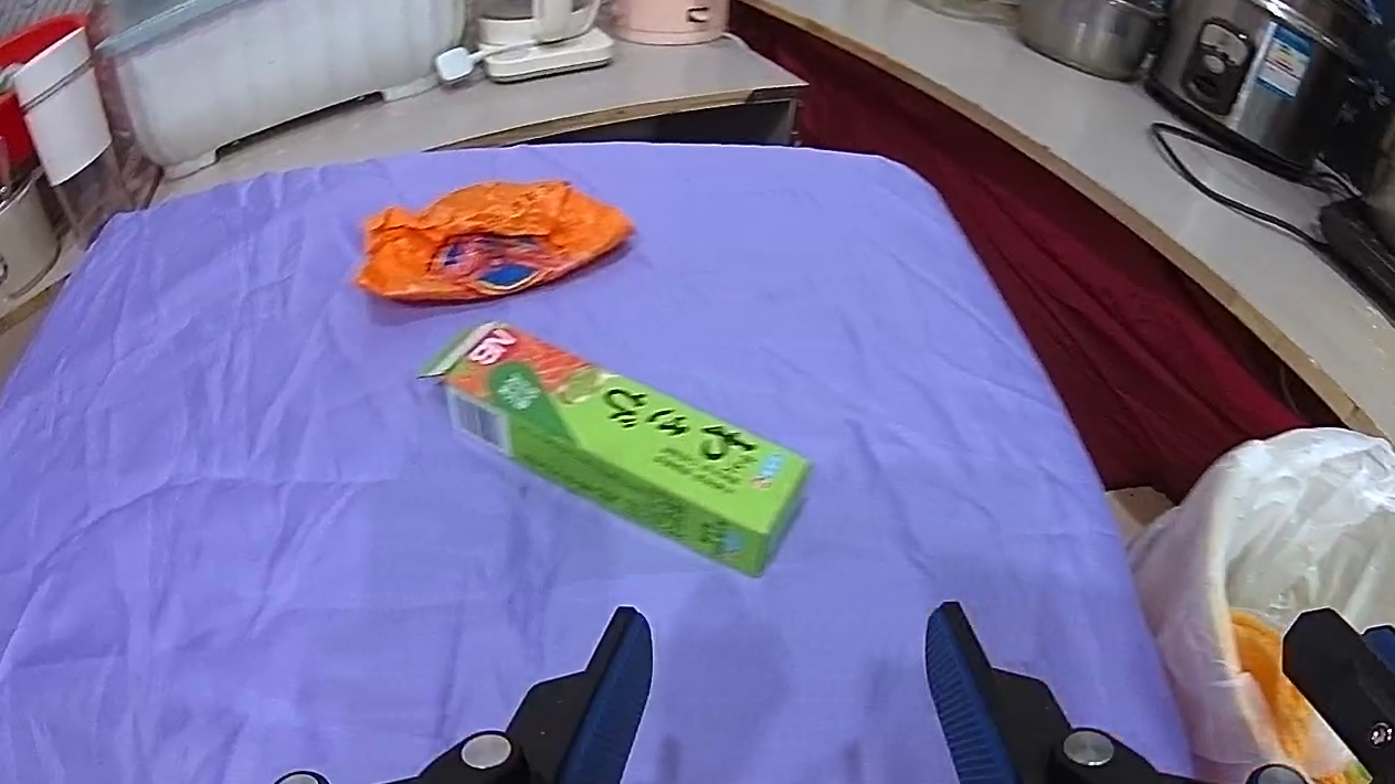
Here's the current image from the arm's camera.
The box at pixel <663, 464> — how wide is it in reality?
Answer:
Looks like 4.8 cm.
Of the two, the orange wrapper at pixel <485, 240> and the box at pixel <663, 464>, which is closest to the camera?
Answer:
It's the box.
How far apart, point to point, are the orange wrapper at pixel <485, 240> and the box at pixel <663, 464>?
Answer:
Roughly 19.4 cm in a straight line.
